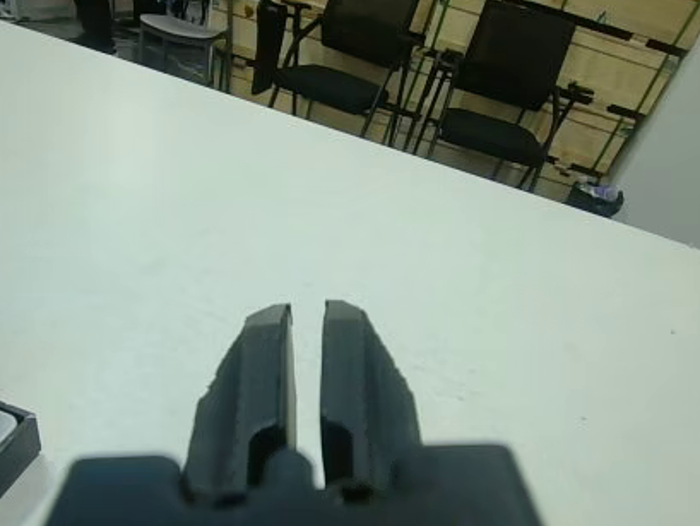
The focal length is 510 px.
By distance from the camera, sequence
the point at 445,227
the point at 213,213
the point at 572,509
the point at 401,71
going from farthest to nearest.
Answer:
1. the point at 401,71
2. the point at 445,227
3. the point at 213,213
4. the point at 572,509

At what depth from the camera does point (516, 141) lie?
2270mm

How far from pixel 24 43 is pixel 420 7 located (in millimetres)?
2317

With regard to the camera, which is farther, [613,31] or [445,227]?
[613,31]

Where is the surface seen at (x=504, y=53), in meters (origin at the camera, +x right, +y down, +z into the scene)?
(0.652, -0.882, 2.394)

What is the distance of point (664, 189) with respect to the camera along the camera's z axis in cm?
237.8

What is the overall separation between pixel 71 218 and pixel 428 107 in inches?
97.27

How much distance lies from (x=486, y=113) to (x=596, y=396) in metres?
2.483

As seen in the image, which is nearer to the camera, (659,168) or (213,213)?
(213,213)

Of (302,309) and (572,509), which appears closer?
(572,509)

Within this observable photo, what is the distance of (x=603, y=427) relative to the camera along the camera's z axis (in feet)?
0.943

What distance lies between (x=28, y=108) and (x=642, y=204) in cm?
256.4

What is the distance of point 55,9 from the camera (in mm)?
3383

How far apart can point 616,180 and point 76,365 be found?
277.1cm

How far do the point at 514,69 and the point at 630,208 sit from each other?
2.722 ft

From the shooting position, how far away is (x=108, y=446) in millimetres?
189

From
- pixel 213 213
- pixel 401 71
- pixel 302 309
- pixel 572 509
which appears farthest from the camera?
pixel 401 71

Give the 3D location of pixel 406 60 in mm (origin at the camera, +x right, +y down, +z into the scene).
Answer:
(252, -920, 2535)

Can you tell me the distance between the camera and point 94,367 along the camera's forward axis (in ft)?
0.727

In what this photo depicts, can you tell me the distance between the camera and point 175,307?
10.85 inches

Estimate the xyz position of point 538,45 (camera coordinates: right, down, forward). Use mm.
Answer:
(785, -903, 2369)

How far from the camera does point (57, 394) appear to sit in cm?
20.3

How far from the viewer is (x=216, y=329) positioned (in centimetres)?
26.8
